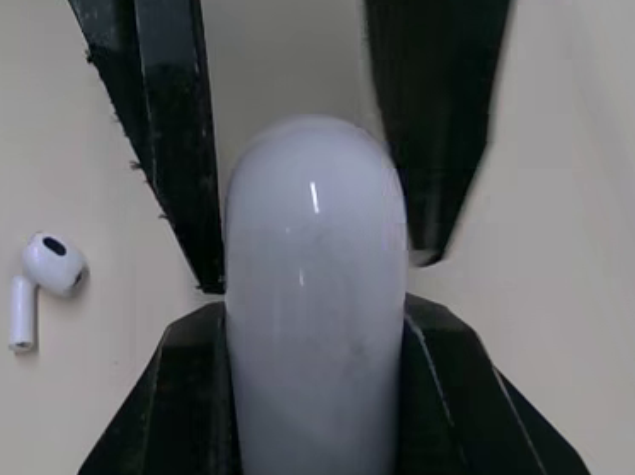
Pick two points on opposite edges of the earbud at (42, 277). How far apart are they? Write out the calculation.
Actual size ≈ 2.5 cm
Edge pixels: (10, 323), (67, 243)
Apparent size = √((67 − 10)² + (323 − 243)²) = 98 px
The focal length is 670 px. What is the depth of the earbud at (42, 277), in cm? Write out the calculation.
Distance from the camera = focal length × actual size ÷ apparent size = 670 × 2.5 ÷ 98 = 17.1 cm
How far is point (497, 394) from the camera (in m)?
0.07
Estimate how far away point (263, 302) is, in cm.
7.3
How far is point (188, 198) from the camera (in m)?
0.08
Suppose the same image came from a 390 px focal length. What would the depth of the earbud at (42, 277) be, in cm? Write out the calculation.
Distance from the camera = focal length × actual size ÷ apparent size = 390 × 2.5 ÷ 98 = 9.9 cm
